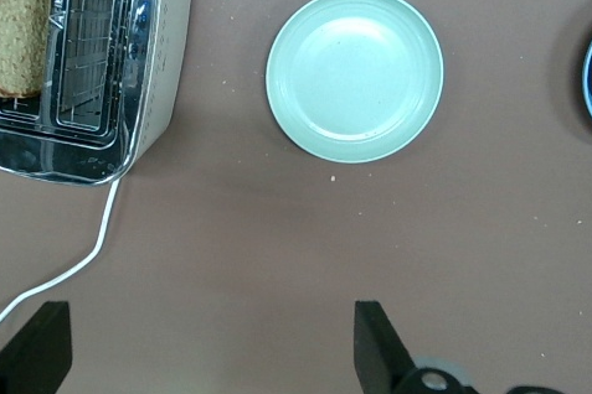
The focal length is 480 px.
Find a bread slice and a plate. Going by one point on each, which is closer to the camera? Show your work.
Bread slice: pixel (8, 9), depth: about 35.9 cm
Plate: pixel (355, 71), depth: about 55.8 cm
Compare the depths: 35.9 < 55.8
Answer: bread slice
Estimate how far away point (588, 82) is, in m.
0.543
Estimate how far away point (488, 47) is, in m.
0.552
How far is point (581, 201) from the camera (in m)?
0.588
